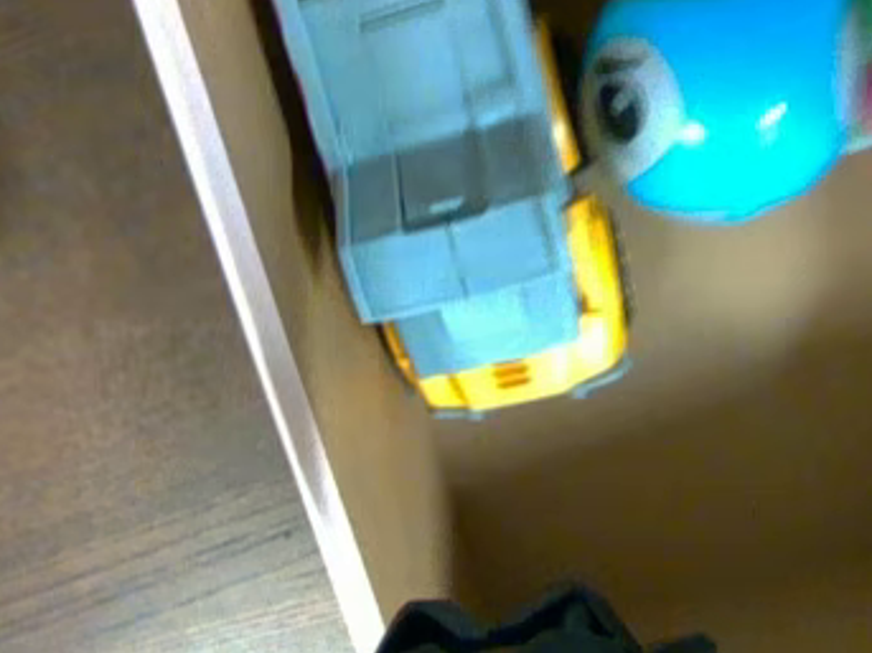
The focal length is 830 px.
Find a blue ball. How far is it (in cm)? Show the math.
Pixel: (720, 80)
Edges: (583, 107), (852, 107)
Span in pixels = 852 - 583 = 269 px
True span ~ 5.3 cm
Distance from the camera = focal length * true span / span in pixels = 830 * 5.3 / 269 = 16.4 cm
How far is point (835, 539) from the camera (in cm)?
25.3
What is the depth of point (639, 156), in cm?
16.6
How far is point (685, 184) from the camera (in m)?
0.167
